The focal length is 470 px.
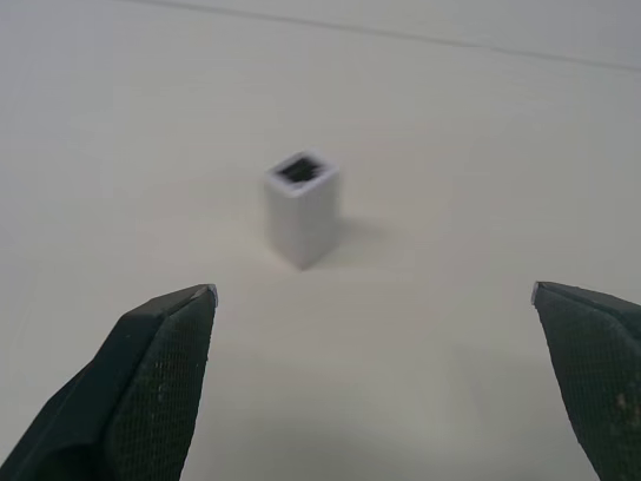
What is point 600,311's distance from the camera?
0.245ft

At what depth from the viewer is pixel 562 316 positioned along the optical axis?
0.086 meters

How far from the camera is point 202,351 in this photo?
0.302 feet

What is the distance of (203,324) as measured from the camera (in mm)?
94

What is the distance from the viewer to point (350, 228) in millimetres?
173

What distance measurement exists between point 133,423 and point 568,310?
76 millimetres

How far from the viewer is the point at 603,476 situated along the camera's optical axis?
7.1 centimetres

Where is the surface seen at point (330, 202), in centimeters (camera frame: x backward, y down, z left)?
(-15.5, -1.3, -0.3)

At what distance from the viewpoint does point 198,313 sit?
0.091m

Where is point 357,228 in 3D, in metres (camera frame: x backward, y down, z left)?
(-0.173, -0.005, -0.014)

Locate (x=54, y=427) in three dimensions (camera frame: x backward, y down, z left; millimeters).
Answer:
(-58, 23, 33)

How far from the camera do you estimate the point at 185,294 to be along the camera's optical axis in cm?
9.1

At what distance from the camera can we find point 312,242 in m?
0.159
